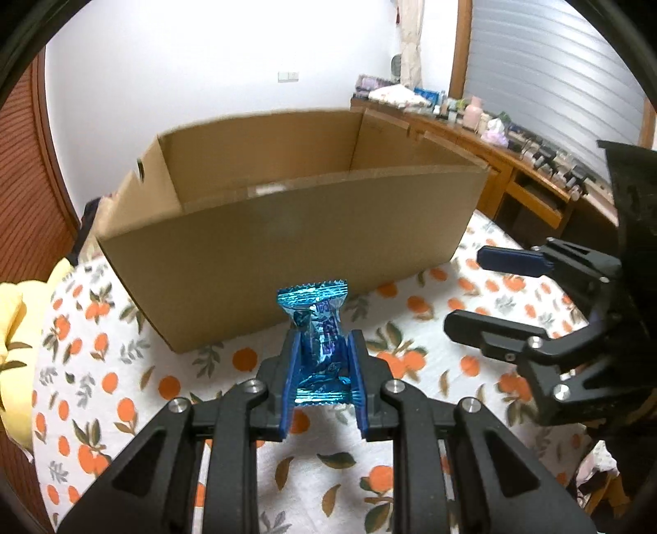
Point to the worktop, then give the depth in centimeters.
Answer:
(136, 382), 14.8 centimeters

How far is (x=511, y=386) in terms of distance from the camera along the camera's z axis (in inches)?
6.41

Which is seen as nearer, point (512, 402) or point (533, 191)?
point (512, 402)

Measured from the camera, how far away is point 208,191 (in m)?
0.310

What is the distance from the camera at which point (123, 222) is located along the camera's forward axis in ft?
0.379

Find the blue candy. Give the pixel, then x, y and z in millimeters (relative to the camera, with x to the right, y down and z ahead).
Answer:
[319, 341], at (-3, 32, 115)

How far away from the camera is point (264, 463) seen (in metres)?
0.125

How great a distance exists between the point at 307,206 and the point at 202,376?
0.146 meters

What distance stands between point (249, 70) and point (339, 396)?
205.7 centimetres

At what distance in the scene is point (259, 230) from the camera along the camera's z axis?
0.129 m

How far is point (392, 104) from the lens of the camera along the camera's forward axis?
1421mm

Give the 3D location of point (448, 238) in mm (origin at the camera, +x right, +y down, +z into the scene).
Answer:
(124, -35, 234)

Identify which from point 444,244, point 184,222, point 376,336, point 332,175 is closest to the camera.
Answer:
point 184,222

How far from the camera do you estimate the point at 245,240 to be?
0.425ft

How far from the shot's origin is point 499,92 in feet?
3.504

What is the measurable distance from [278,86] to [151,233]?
2.044 metres

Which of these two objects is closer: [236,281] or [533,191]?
[236,281]

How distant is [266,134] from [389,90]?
1.815m

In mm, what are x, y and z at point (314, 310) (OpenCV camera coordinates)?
(-6, 18, 120)
